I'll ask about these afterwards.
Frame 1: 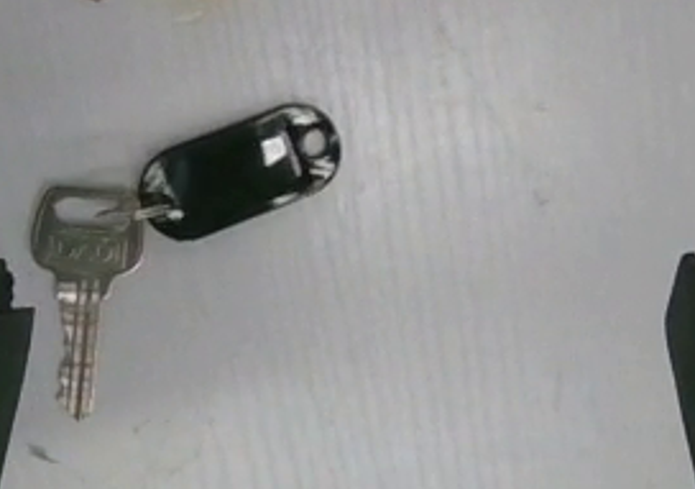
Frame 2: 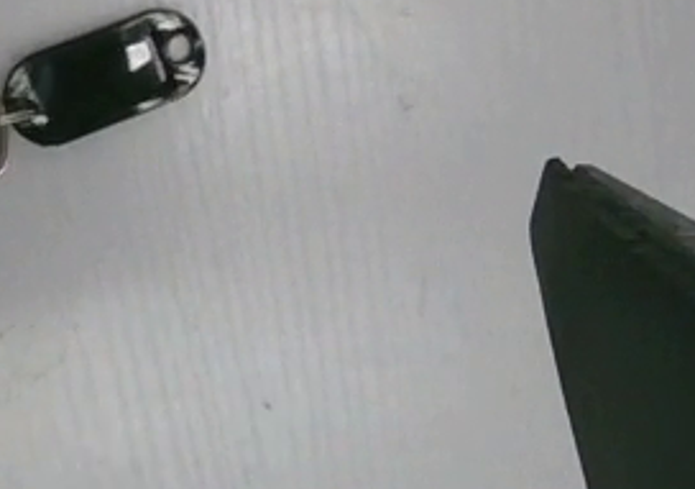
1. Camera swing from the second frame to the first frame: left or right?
Left.
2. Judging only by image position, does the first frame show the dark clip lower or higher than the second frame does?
Lower.
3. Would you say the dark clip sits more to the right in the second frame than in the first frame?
No.
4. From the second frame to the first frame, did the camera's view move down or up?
Up.
